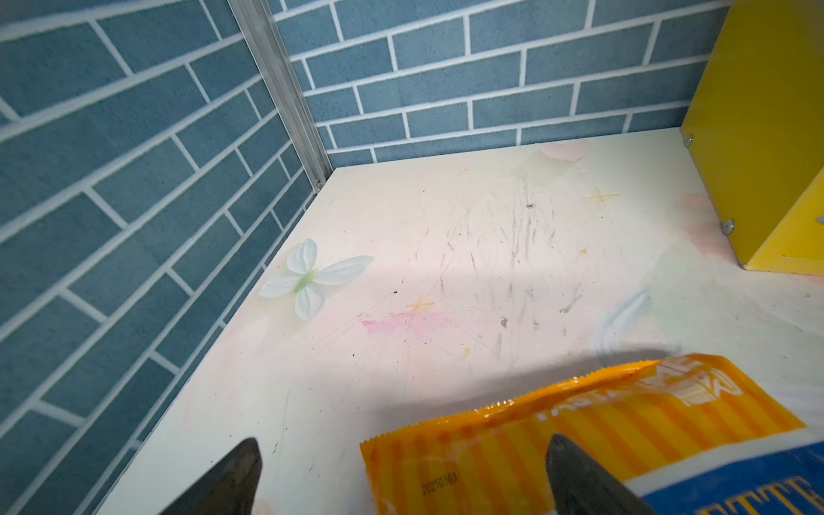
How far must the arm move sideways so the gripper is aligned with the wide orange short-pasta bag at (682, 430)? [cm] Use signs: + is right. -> 11.0
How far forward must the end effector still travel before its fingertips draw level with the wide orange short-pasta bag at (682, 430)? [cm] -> 1.3
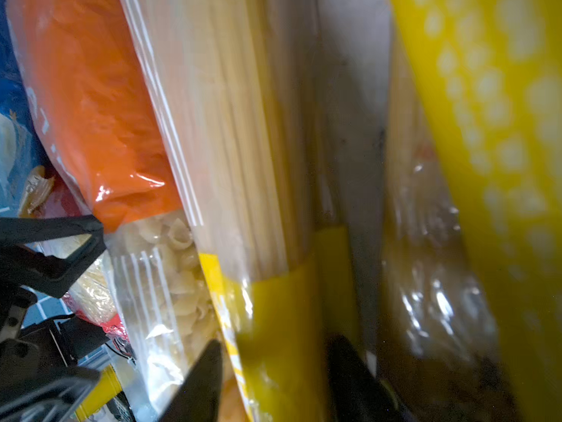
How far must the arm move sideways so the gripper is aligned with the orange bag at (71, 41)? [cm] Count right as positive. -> -8.0
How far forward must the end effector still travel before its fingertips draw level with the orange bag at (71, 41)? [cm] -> 6.1
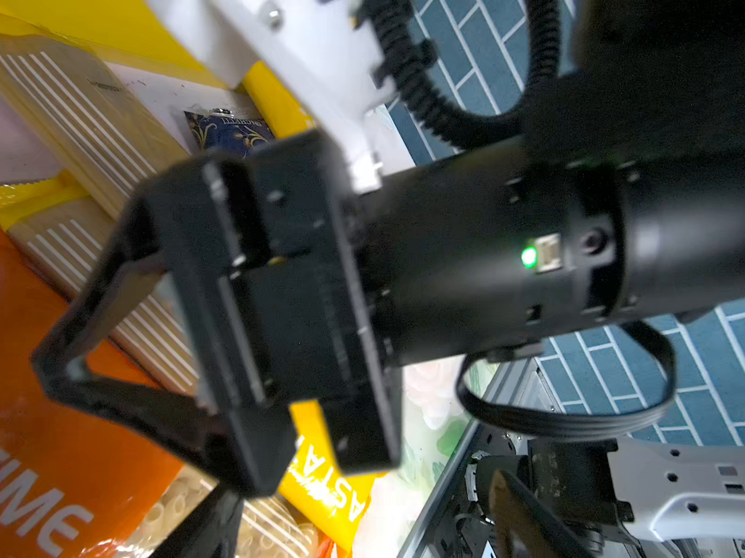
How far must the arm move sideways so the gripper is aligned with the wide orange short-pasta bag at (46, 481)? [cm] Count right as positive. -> -13.5
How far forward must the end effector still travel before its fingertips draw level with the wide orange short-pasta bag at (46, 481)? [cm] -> 2.8
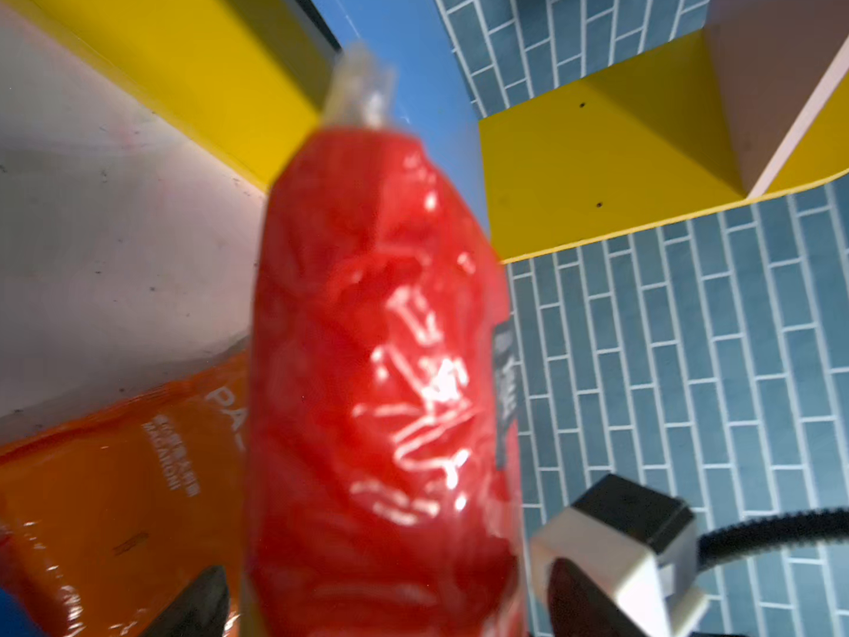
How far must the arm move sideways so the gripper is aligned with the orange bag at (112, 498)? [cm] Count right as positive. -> -12.3
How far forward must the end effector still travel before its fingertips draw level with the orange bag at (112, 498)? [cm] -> 7.3
